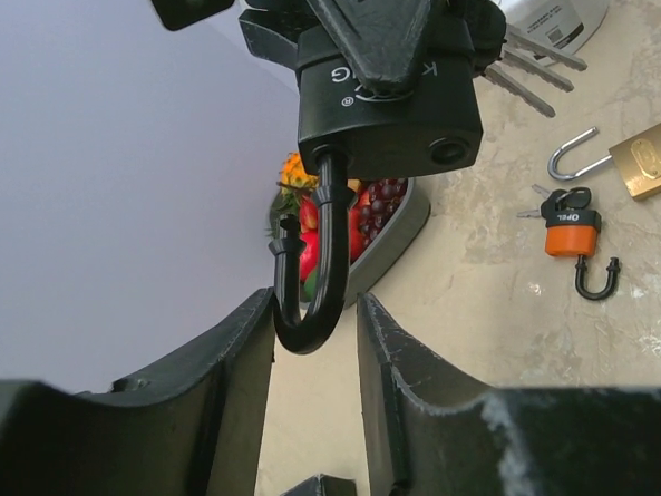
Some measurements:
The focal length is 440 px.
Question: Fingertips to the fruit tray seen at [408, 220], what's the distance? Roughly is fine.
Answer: 42 cm

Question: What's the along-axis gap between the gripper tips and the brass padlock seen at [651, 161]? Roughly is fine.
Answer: 22 cm

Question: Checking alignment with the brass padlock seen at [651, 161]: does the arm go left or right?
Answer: Right

